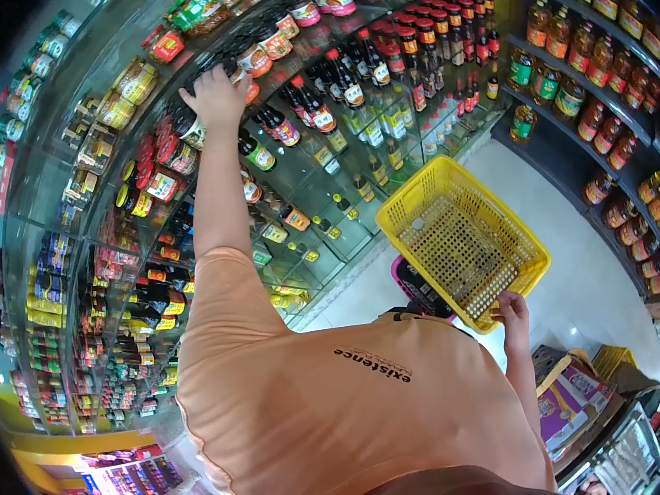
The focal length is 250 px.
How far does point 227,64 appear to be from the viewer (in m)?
0.411

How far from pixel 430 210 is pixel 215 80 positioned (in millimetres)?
1013

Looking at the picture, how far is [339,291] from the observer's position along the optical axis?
1658mm

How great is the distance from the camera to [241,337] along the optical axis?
0.246 m

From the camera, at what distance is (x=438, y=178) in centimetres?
94.7

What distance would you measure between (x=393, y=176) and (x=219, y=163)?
122.4cm

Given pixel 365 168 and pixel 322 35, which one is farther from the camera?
pixel 365 168

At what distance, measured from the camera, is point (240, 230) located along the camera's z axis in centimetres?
39.3

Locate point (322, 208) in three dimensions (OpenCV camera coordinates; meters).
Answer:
(-0.045, -0.229, 1.474)

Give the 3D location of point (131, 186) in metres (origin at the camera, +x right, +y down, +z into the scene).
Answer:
(-0.546, -0.169, 0.522)

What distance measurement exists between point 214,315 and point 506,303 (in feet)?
1.738

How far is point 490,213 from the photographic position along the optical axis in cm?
80.1

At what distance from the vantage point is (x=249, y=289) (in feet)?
1.096

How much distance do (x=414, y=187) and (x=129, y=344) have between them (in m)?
1.508

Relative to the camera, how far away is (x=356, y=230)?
1442 millimetres

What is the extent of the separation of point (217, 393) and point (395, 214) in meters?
0.876

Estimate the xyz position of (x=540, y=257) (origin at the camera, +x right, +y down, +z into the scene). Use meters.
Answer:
(0.711, 0.030, 0.643)

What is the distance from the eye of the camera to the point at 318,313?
5.562 ft

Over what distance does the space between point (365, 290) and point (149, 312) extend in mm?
1405
